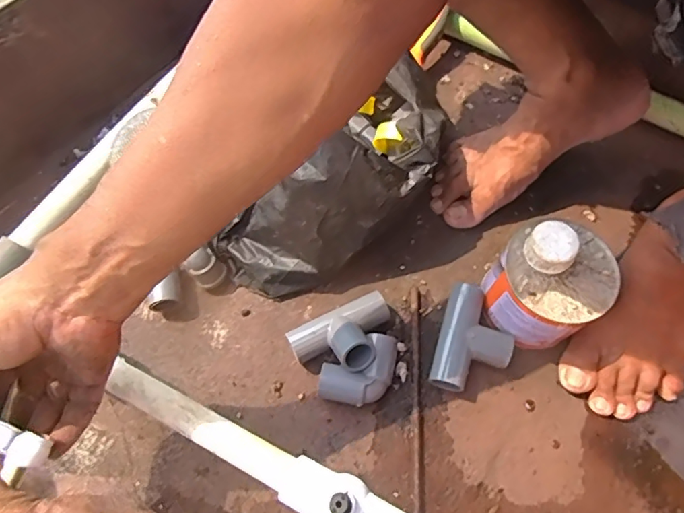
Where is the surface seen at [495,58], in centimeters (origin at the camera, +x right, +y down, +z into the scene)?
(20.3, -26.1, 67.3)

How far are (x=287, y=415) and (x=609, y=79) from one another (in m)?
0.452

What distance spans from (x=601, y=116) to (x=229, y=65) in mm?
404

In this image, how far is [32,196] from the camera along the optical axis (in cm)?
61.4

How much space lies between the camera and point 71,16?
530mm

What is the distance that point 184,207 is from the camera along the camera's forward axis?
30.3 cm

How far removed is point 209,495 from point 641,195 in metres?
0.555

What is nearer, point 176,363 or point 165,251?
point 165,251

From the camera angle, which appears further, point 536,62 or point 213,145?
point 536,62

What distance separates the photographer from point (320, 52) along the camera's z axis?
27.9 centimetres

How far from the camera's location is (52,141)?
59.7 centimetres

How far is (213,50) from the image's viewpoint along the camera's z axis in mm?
280

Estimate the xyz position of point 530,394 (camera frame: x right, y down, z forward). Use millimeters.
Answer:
(182, 134, 495)

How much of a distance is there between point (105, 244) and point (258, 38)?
0.150m

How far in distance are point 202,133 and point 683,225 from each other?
24.4 centimetres

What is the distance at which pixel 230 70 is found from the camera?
0.278 meters

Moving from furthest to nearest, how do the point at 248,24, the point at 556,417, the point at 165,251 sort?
1. the point at 556,417
2. the point at 165,251
3. the point at 248,24

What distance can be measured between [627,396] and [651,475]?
7.1cm

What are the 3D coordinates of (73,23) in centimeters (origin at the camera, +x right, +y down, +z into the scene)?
(-28.2, -24.5, 53.7)

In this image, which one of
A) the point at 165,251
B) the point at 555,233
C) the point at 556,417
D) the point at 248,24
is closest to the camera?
the point at 248,24

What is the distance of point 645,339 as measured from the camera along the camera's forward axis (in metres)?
0.478

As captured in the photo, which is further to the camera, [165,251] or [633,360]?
[633,360]

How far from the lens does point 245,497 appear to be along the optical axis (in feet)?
1.509
